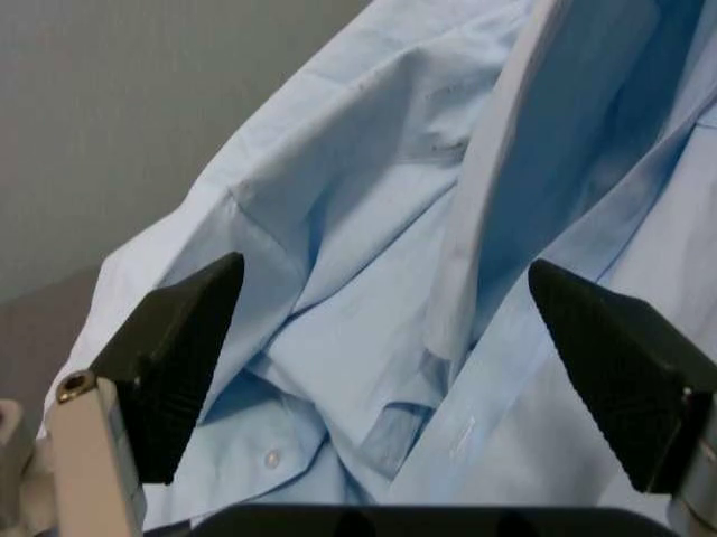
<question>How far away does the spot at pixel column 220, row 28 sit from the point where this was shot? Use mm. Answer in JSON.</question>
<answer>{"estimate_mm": 539}</answer>
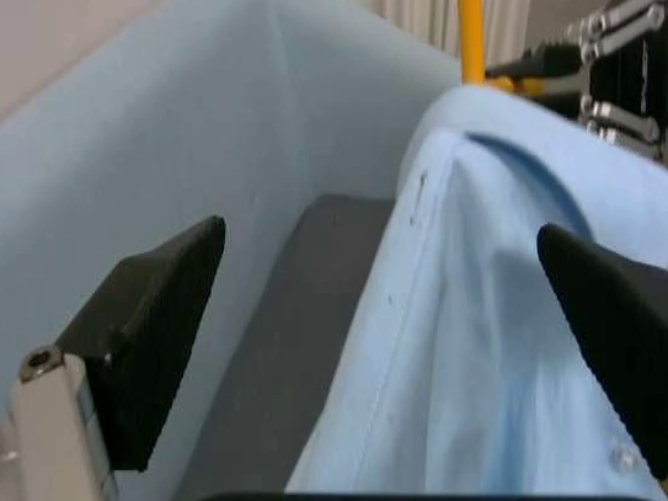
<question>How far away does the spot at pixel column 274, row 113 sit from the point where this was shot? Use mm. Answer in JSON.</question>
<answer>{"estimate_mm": 762}</answer>
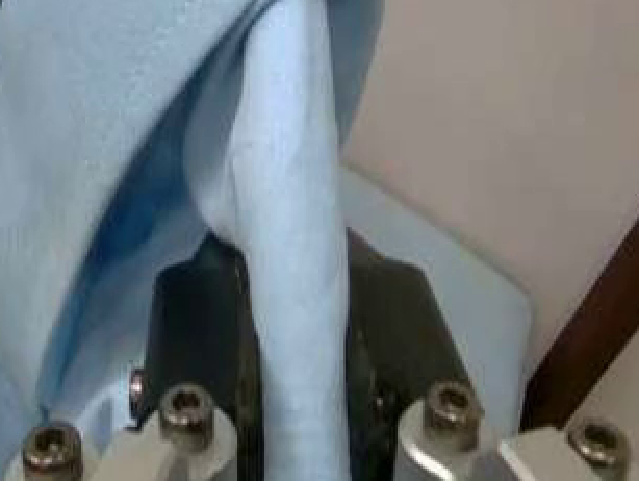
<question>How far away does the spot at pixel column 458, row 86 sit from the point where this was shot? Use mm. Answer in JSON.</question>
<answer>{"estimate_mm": 745}</answer>
